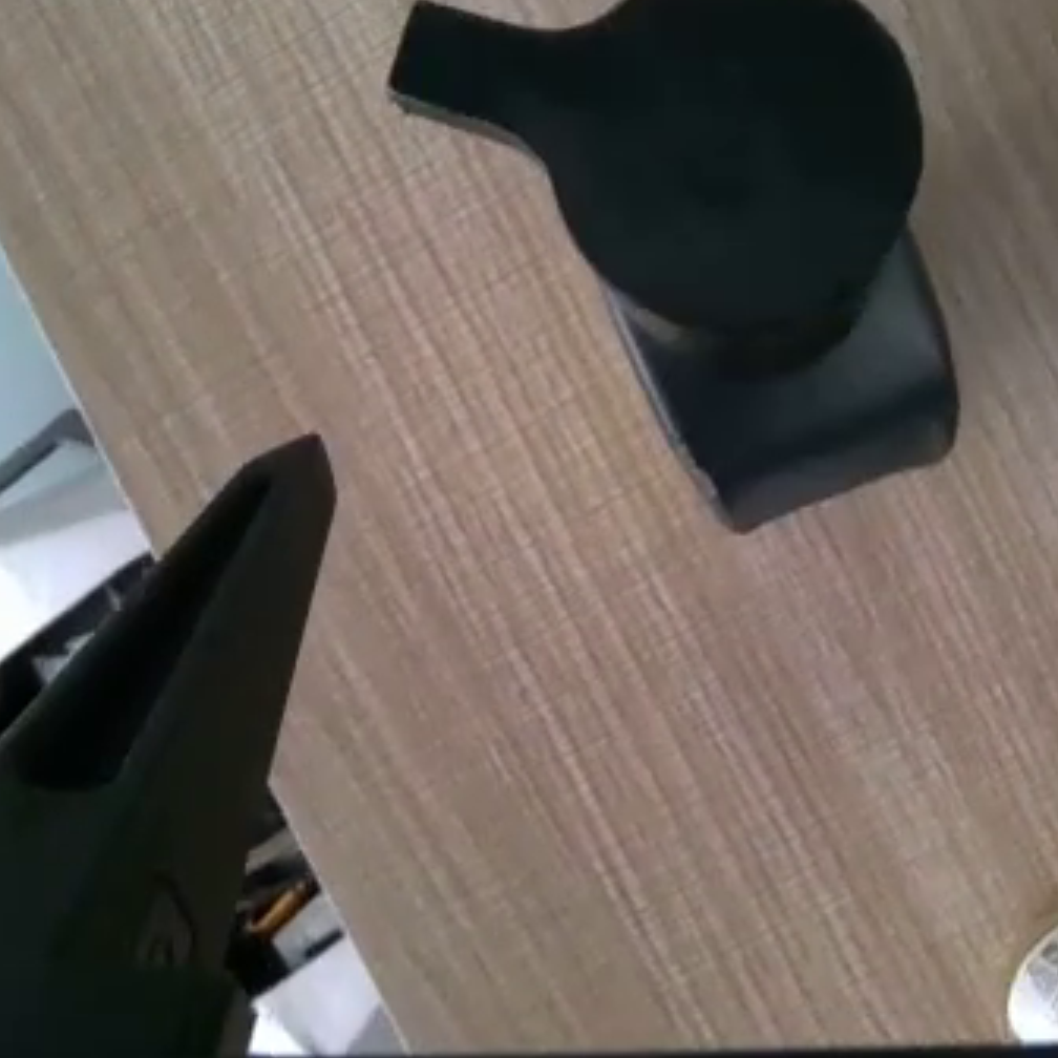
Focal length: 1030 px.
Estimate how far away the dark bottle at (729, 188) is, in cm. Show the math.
Actual size ≈ 3.1 cm
Endpoints: (606, 286), (903, 52)
Apparent size = √((903 − 606)² + (286 − 52)²) = 378 px
Distance from the camera = focal length × actual size ÷ apparent size = 1030 × 3.1 ÷ 378 = 8.4 cm
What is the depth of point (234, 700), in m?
0.09
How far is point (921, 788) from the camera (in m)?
0.22
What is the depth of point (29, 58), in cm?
24.0
